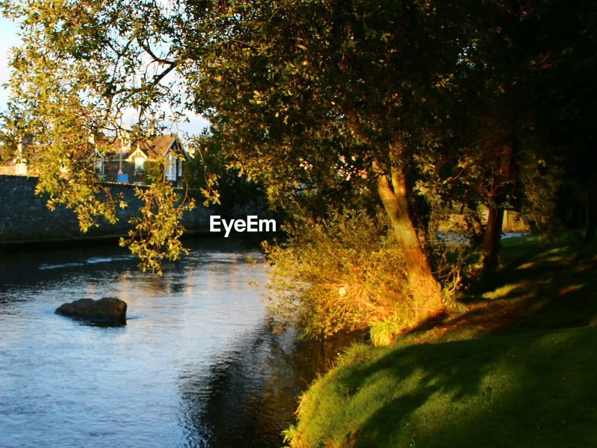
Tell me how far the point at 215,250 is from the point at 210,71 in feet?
131

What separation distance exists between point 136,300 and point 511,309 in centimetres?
1621

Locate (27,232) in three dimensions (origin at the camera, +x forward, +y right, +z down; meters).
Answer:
(51.42, -19.85, 0.60)

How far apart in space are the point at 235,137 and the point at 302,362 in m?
6.92

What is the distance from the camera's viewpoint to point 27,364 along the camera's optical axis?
19.0m

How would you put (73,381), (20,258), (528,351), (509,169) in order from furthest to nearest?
1. (20,258)
2. (509,169)
3. (73,381)
4. (528,351)

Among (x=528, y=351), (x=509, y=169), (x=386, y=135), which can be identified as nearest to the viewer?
(x=528, y=351)

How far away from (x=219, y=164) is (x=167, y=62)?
6059 mm

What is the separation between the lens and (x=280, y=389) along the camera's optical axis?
17.4 m

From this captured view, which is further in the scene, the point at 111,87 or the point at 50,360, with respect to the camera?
the point at 50,360

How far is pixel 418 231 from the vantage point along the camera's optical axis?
19.2 meters

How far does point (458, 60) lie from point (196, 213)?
2181 inches

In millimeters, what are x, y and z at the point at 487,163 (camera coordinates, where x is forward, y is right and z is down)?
(17057, 4580, -1453)

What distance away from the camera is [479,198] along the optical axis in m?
18.3

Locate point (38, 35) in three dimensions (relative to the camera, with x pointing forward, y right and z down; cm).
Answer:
(1371, -508, -368)

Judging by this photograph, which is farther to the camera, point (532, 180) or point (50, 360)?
point (532, 180)

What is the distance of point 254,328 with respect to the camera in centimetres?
2434

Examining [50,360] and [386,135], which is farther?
[50,360]

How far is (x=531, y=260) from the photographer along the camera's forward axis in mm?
29790

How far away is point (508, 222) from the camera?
65.9 metres

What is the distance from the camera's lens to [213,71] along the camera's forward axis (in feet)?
45.4

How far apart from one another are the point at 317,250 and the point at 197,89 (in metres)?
6.66

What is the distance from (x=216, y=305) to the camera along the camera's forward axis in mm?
28248
